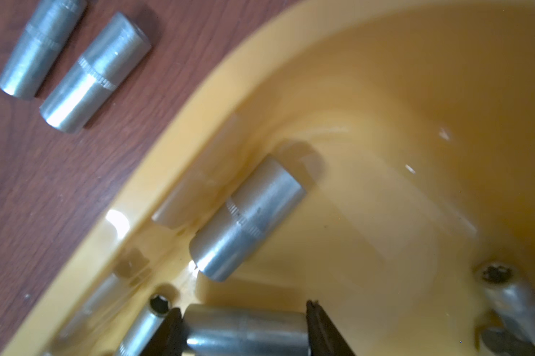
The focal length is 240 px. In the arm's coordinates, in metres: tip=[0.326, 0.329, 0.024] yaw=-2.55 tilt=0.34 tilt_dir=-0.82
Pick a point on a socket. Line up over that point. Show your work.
Socket: pixel (247, 336)
Spot straight below the gripper: (252, 323)
Error right in the picture ≈ -0.001 m
Error up in the picture ≈ 0.002 m
Picture right, in the arm's axes = (cos(yaw), sin(yaw)) = (cos(-2.55), sin(-2.55)) = (-0.830, -0.558)
Picture up, in the arm's axes = (-sin(yaw), cos(yaw)) = (0.558, -0.830)
Move = error right · picture right + error up · picture up = -0.001 · (-0.830, -0.558) + 0.002 · (0.558, -0.830) = (0.002, -0.001) m
New position = tip + move = (0.326, 0.329) + (0.002, -0.001) = (0.328, 0.328) m
Length of the move = √(0.002² + (-0.001)²) = 0.002 m
Lined up before moving (within 0.02 m)? 0.002 < 0.02, so yes
